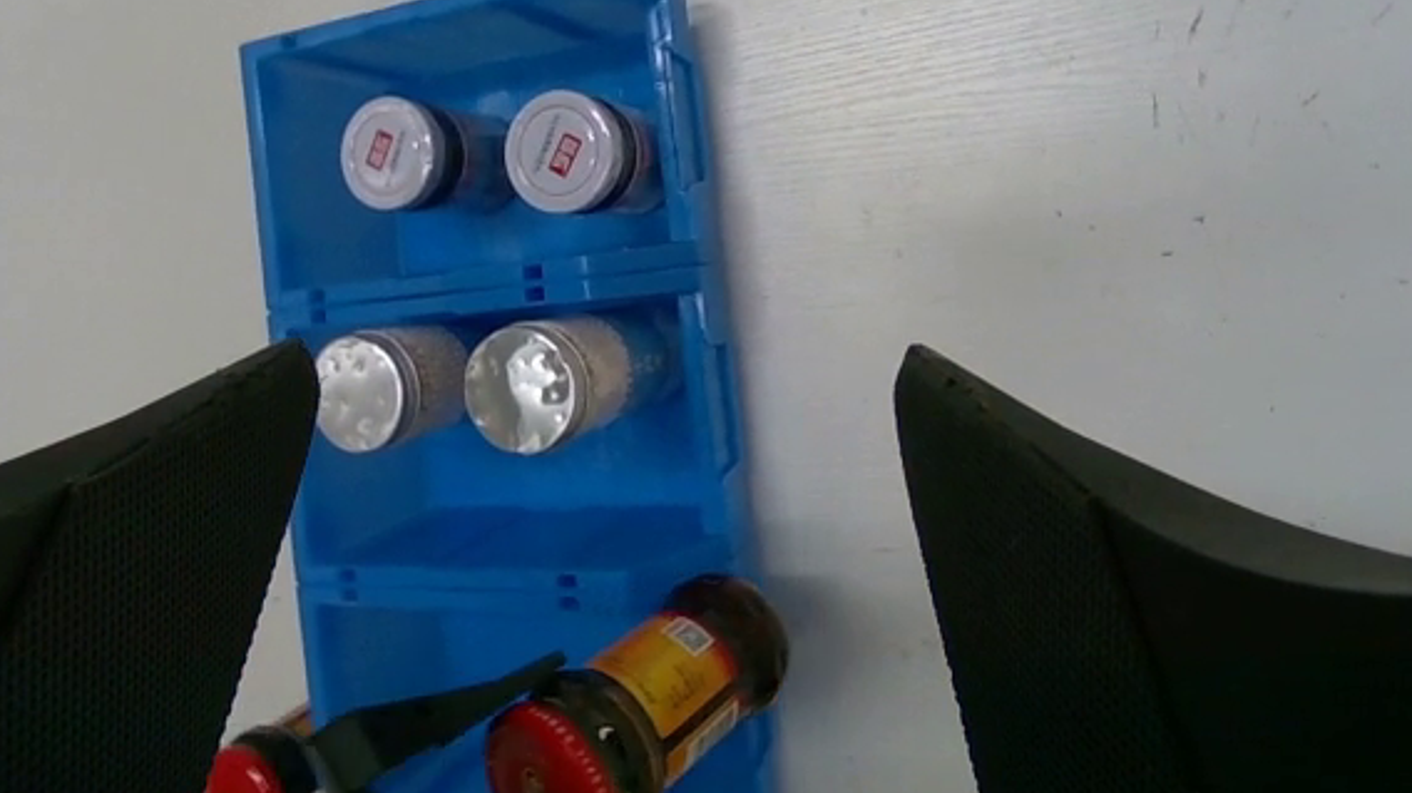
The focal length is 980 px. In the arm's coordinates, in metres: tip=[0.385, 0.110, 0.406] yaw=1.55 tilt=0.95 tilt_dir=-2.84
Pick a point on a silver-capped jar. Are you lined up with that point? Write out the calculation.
Silver-capped jar: at (386, 381)
Where the gripper would land, going straight down: (936, 285)
Offset right in the image ≈ -0.230 m
Offset up in the image ≈ -0.046 m
Image right, in the arm's axes = (cos(yaw), sin(yaw)) = (cos(1.55), sin(1.55)) = (0.021, 1.000)
Image up, in the arm's axes = (-sin(yaw), cos(yaw)) = (-1.000, 0.021)
Move = offset right × image right + offset up × image up = -0.230 × (0.021, 1.000) + (-0.046) × (-1.000, 0.021) = (0.041, -0.231) m
Target = tip + move = (0.385, 0.110) + (0.041, -0.231) = (0.426, -0.121) m
Length of the move = √(0.041² + (-0.231)²) = 0.235 m
Lined up (within 0.02 m)? 0.235 ≥ 0.02, so no
